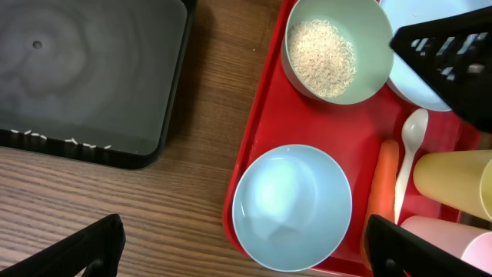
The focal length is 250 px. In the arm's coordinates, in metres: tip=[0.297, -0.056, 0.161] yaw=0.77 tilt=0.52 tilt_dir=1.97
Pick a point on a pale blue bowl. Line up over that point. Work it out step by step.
Pale blue bowl: pixel (293, 196)
Where the gripper would land: (211, 175)
Gap right in the image ~ 0.090 m
Gap up in the image ~ -0.023 m
Image right, in the arm's axes = (cos(yaw), sin(yaw)) = (cos(0.77), sin(0.77)) = (0.718, 0.696)
Image up, in the arm's axes = (-sin(yaw), cos(yaw)) = (-0.696, 0.718)
Move = gap right * image right + gap up * image up = 0.090 * (0.718, 0.696) + (-0.023) * (-0.696, 0.718) = (0.081, 0.046) m
Goal = tip + move = (0.297, -0.056) + (0.081, 0.046) = (0.378, -0.010) m
Length of the move = sqrt(0.081**2 + 0.046**2) = 0.093 m
Lined up to begin with (within 0.02 m)? 0.093 >= 0.02, so no
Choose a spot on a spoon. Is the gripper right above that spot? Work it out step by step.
Spoon: pixel (413, 129)
Where the gripper would land: (211, 175)
Gap right in the image ~ 0.245 m
Gap up in the image ~ 0.055 m
Image right, in the arm's axes = (cos(yaw), sin(yaw)) = (cos(0.77), sin(0.77)) = (0.718, 0.696)
Image up, in the arm's axes = (-sin(yaw), cos(yaw)) = (-0.696, 0.718)
Move = gap right * image right + gap up * image up = 0.245 * (0.718, 0.696) + 0.055 * (-0.696, 0.718) = (0.138, 0.210) m
Goal = tip + move = (0.297, -0.056) + (0.138, 0.210) = (0.435, 0.154) m
Length of the move = sqrt(0.138**2 + 0.210**2) = 0.251 m
Lined up (within 0.02 m)? 0.251 >= 0.02, so no
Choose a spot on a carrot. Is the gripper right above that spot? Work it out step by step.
Carrot: pixel (381, 195)
Where the gripper would land: (211, 175)
Gap right in the image ~ 0.190 m
Gap up in the image ~ -0.023 m
Image right, in the arm's axes = (cos(yaw), sin(yaw)) = (cos(0.77), sin(0.77)) = (0.718, 0.696)
Image up, in the arm's axes = (-sin(yaw), cos(yaw)) = (-0.696, 0.718)
Move = gap right * image right + gap up * image up = 0.190 * (0.718, 0.696) + (-0.023) * (-0.696, 0.718) = (0.152, 0.116) m
Goal = tip + move = (0.297, -0.056) + (0.152, 0.116) = (0.449, 0.060) m
Length of the move = sqrt(0.152**2 + 0.116**2) = 0.191 m
Lined up (within 0.02 m)? 0.191 >= 0.02, so no
